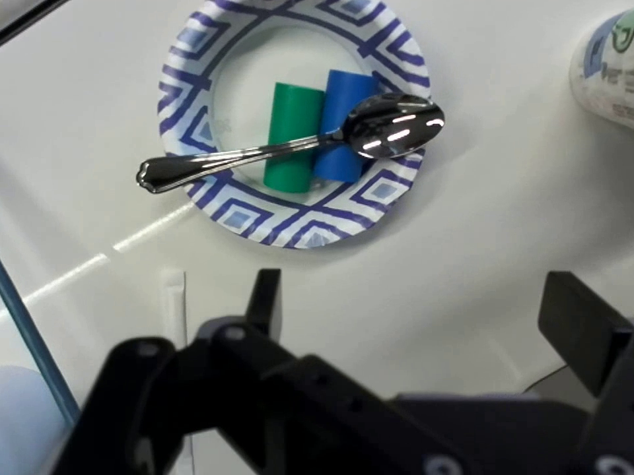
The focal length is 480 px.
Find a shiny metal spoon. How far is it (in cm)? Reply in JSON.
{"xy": [396, 121], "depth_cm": 25.6}
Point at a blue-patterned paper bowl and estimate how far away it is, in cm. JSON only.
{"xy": [340, 210], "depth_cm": 29.4}
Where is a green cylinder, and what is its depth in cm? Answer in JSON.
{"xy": [299, 101], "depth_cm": 27.1}
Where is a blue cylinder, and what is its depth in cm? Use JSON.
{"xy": [352, 88], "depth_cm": 26.8}
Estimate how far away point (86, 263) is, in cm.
32.8
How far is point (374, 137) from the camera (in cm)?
26.1
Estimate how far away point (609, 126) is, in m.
0.304
